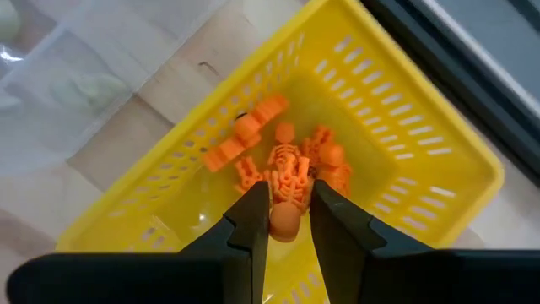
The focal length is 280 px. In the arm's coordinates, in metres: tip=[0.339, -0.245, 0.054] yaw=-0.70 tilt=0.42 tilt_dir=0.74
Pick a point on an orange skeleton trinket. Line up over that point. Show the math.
Orange skeleton trinket: pixel (285, 196)
Spot straight below the gripper: (294, 198)
Gap right in the image ≈ -0.005 m
Gap up in the image ≈ 0.003 m
Image right, in the arm's axes = (cos(yaw), sin(yaw)) = (cos(-0.70), sin(-0.70)) = (0.765, -0.644)
Image up, in the arm's axes = (-sin(yaw), cos(yaw)) = (0.644, 0.765)
Move = gap right · image right + gap up · image up = -0.005 · (0.765, -0.644) + 0.003 · (0.644, 0.765) = (-0.002, 0.006) m
New position = tip + move = (0.339, -0.245) + (-0.002, 0.006) = (0.337, -0.239) m
Length of the move = √((-0.002)² + 0.006²) = 0.006 m
Lined up before the move (within 0.02 m)? 0.006 < 0.02, so yes
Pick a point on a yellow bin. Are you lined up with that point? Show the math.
Yellow bin: pixel (405, 135)
Spot straight below the gripper: (294, 198)
Gap right in the image ≈ 0.064 m
Gap up in the image ≈ 0.029 m
Image right, in the arm's axes = (cos(yaw), sin(yaw)) = (cos(-0.70), sin(-0.70)) = (0.765, -0.644)
Image up, in the arm's axes = (-sin(yaw), cos(yaw)) = (0.644, 0.765)
Move = gap right · image right + gap up · image up = 0.064 · (0.765, -0.644) + 0.029 · (0.644, 0.765) = (0.068, -0.019) m
New position = tip + move = (0.339, -0.245) + (0.068, -0.019) = (0.407, -0.264) m
Length of the move = √(0.068² + (-0.019)²) = 0.071 m
Lined up (within 0.02 m)? 0.071 ≥ 0.02, so no
